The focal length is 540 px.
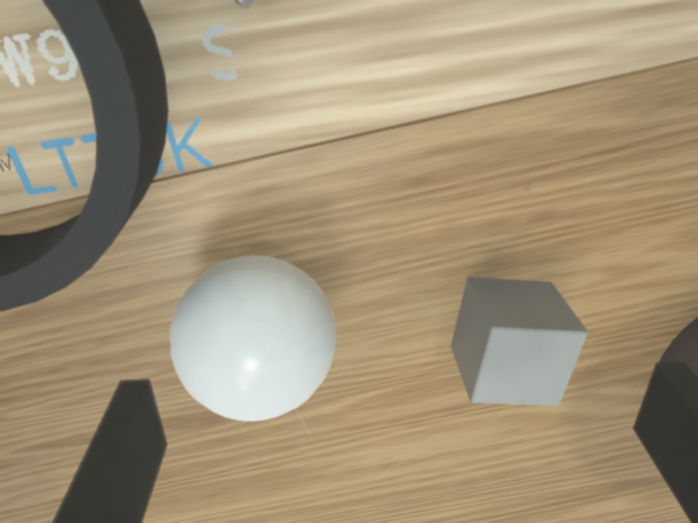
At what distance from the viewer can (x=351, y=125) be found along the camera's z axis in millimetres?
132

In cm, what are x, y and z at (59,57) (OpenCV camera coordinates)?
(-6.4, -4.5, 12.1)

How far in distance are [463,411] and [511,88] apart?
0.102m

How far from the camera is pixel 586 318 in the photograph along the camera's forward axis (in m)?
0.162

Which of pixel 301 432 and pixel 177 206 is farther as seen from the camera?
pixel 301 432

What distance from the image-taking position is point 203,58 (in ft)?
0.403

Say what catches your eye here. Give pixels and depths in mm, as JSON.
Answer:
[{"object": "cube", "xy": [516, 342], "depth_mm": 133}, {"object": "ball", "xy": [252, 338], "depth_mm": 114}]

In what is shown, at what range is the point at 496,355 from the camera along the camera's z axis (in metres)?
0.135

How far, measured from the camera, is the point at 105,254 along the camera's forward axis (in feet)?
0.466

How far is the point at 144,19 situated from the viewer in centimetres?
11.3

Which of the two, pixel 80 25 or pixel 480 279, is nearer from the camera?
pixel 80 25

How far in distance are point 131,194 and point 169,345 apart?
6.2 cm

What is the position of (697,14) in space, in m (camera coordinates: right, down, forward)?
(0.080, -0.057, 0.125)

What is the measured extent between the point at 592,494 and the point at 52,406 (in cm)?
19.1

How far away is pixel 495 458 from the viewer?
0.624ft

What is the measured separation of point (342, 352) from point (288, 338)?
0.049 m

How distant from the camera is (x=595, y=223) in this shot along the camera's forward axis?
0.147 meters

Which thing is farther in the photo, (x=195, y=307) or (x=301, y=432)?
(x=301, y=432)
